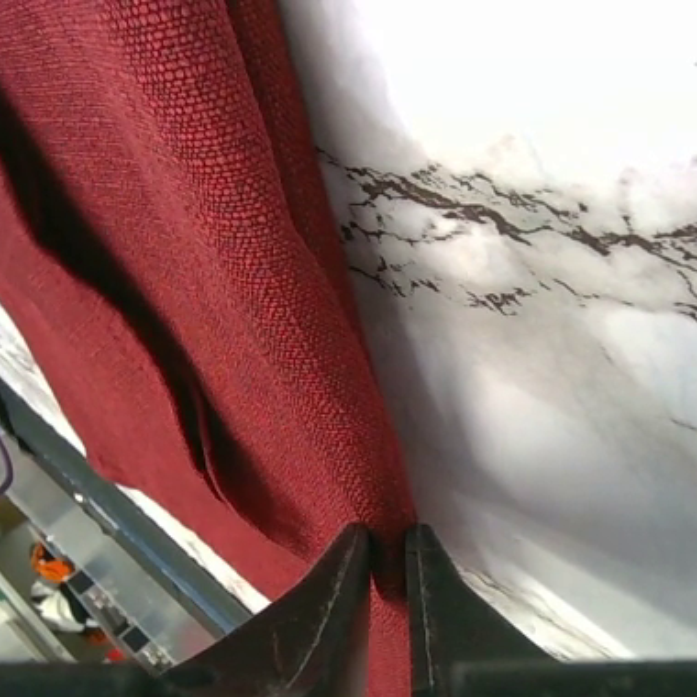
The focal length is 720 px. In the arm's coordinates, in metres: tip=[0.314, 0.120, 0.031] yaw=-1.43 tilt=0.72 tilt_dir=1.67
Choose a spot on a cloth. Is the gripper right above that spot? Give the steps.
Cloth: pixel (112, 151)
Going straight down, the gripper lands at: (416, 512)
Offset right in the picture ≈ -0.084 m
Offset up in the picture ≈ 0.054 m
Picture right, in the arm's axes = (cos(yaw), sin(yaw)) = (cos(-1.43), sin(-1.43)) = (0.140, -0.990)
Picture up, in the arm's axes = (-sin(yaw), cos(yaw)) = (0.990, 0.140)
Move = offset right × picture right + offset up × picture up = -0.084 × (0.140, -0.990) + 0.054 × (0.990, 0.140) = (0.042, 0.091) m
Goal = tip + move = (0.314, 0.120) + (0.042, 0.091) = (0.356, 0.211) m
Length of the move = √(0.042² + 0.091²) = 0.100 m
Lined up (within 0.02 m)? 0.100 ≥ 0.02, so no
